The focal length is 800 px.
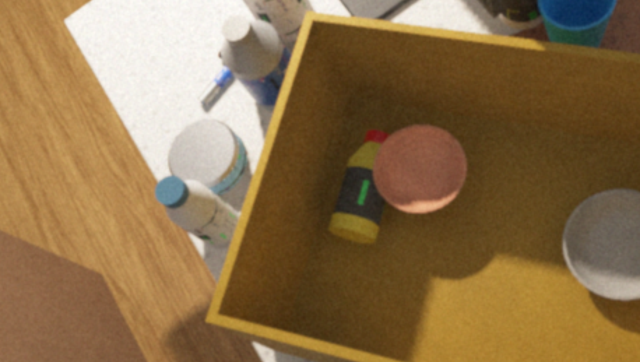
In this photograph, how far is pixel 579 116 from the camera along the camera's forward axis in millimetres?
772

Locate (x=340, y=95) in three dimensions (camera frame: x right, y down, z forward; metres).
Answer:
(0.022, -0.090, 0.851)

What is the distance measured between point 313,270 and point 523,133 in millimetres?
263

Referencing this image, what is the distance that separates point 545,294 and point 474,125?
19.7cm

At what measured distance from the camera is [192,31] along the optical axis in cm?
99.7

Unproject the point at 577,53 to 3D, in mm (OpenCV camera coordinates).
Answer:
(217, -107, 662)

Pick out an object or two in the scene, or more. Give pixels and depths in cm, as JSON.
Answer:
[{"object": "bottle", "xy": [255, 58], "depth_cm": 83.3}, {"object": "bowl", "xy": [419, 168], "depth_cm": 81.3}]

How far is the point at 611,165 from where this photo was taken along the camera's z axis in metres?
0.789

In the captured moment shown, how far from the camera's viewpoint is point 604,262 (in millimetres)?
755

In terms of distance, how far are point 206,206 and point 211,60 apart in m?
0.242

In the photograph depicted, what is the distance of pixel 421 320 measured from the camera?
2.594ft

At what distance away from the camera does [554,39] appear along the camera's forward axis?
81.4cm

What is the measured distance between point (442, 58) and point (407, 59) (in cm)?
3.9

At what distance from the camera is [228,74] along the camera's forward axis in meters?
0.947

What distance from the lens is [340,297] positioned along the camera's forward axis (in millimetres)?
823
